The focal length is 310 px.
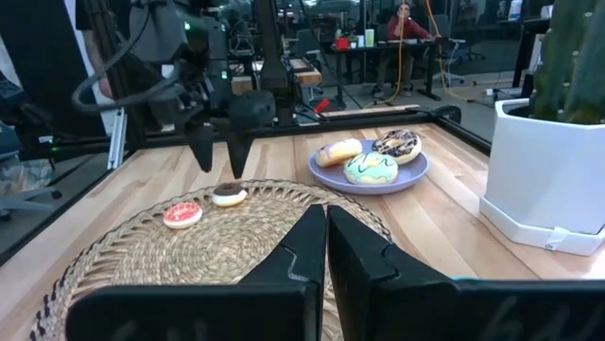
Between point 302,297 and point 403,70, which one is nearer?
point 302,297

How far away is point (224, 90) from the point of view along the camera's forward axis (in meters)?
0.393

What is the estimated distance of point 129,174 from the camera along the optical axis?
602 millimetres

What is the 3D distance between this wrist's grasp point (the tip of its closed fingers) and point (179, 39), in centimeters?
28.1

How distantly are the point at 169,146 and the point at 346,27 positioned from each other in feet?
10.400

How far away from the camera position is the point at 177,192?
514mm

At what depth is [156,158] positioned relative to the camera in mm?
676

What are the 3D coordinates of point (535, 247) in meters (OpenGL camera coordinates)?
(0.255, -0.083, -0.333)

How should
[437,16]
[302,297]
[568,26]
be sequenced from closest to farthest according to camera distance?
1. [302,297]
2. [568,26]
3. [437,16]

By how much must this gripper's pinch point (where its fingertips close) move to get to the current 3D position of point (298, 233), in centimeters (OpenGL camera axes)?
(-1.2, 0.2, 2.8)

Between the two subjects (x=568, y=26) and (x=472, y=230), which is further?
(x=472, y=230)

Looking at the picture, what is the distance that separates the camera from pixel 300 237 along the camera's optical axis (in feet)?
0.259

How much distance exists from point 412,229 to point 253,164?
33.4 cm

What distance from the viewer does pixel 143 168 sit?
2.078 feet

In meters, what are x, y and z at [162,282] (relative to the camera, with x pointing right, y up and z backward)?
(-0.146, -0.115, -0.318)

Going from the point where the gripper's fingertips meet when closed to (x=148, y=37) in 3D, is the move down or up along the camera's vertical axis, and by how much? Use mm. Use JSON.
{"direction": "up", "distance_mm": 155}

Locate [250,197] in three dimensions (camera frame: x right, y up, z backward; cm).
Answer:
(-8.0, -4.0, -47.0)

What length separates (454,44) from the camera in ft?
12.549

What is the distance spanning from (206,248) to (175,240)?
0.050m

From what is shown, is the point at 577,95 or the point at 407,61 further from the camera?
the point at 407,61

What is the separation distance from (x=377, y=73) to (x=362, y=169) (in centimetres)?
366.1

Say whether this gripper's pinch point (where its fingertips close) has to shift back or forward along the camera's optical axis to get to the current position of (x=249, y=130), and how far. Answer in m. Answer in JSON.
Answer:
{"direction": "forward", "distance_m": 0.261}

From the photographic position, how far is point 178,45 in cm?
30.7

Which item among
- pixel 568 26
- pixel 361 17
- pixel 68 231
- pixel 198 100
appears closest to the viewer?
pixel 568 26

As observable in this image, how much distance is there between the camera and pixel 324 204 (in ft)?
1.437

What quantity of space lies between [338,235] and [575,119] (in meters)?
0.331
